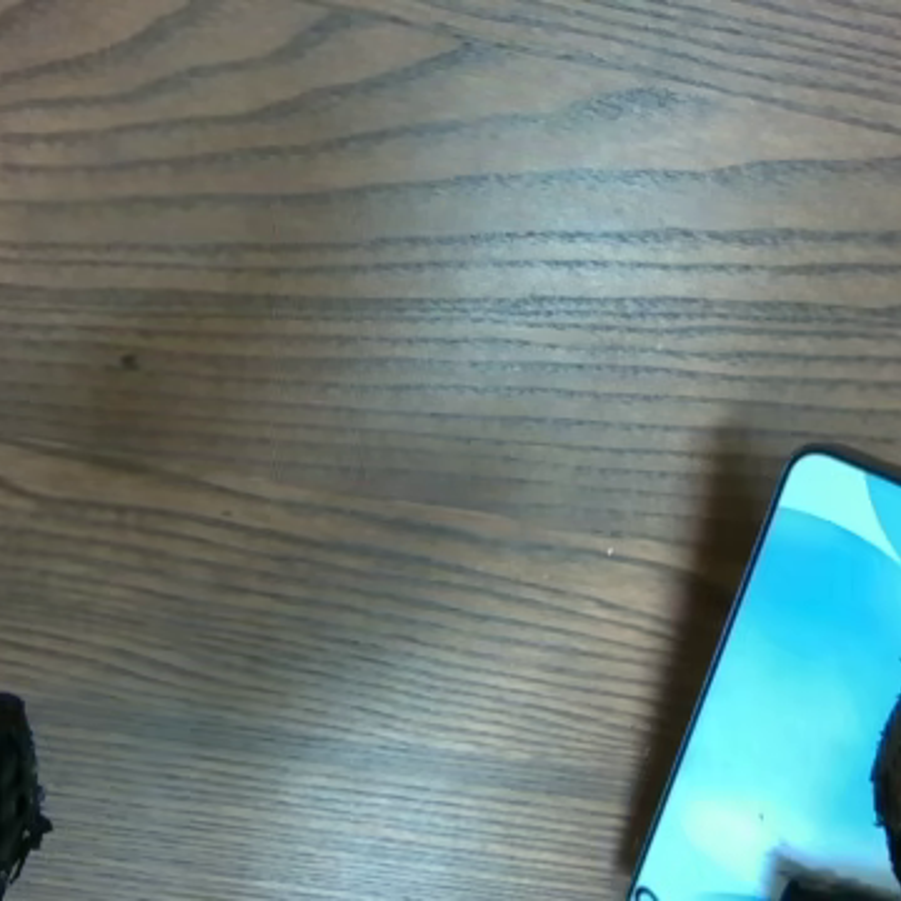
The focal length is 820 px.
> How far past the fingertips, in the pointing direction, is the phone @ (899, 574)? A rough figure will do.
Approx. 0.08 metres.
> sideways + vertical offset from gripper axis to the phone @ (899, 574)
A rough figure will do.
0.11 metres right, 0.03 metres down.
